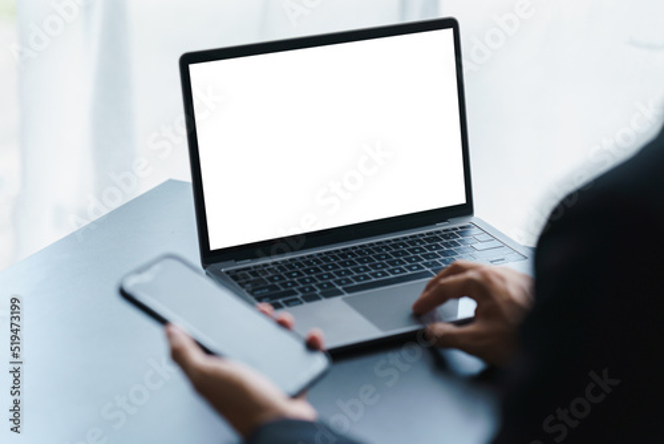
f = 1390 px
Give the depth of the black smartphone relative to the camera. Report lengths in cm. Leave out the unit. -> 106
Can you estimate how wide the laptop actually is, in cm? Leave out the unit. -> 30
What is the true length of the laptop key at [388, 282], not its size in pixels, in cm? Leave out the unit. -> 8
Please determine how far apart the laptop keyboard at [368, 266] and the laptop at [339, 176] are. Report lengths in cm. Leave out the unit. -> 10
The laptop keyboard, length end to end, in cm? Leave out the unit. -> 25
Determine the length of the blank white screen at [328, 136]. Report lengths in cm. Leave out the unit. -> 25
How long is the black smartphone physically, in cm? Leave out the unit. -> 16
